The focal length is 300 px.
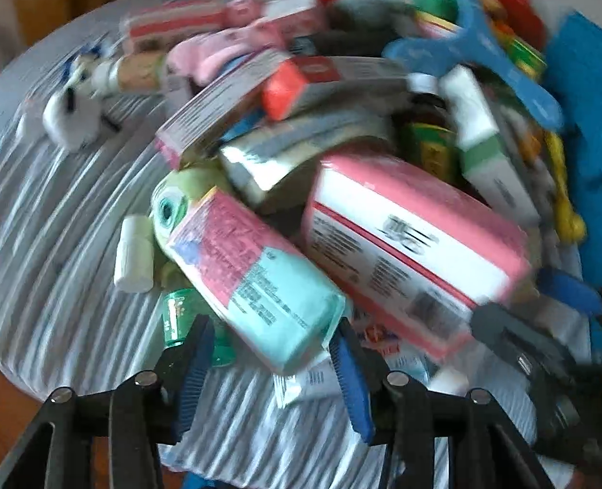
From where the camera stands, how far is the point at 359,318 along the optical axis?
0.576 ft

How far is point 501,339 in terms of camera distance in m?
0.094

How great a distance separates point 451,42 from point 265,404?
0.361 meters

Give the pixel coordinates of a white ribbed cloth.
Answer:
[7, 220]

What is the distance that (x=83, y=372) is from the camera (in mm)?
143

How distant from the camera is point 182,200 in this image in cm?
15.1

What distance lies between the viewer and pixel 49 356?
138 mm

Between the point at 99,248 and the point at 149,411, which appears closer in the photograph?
the point at 149,411

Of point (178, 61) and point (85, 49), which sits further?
point (85, 49)

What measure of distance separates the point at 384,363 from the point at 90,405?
0.091 meters

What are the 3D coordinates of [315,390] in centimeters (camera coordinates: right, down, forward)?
(1.0, 8.5, 15.8)

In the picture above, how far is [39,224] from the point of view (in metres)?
0.177

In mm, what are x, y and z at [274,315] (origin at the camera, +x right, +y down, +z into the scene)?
(-10, 27, 111)

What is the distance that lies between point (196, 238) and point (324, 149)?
79 mm

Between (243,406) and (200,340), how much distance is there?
0.089 meters

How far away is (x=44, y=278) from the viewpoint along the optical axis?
0.524 feet

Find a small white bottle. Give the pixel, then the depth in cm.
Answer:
(134, 254), 16.3 cm

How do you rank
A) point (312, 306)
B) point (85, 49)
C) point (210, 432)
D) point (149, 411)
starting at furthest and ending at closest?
point (85, 49)
point (210, 432)
point (312, 306)
point (149, 411)

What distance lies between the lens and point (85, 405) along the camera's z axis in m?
0.058
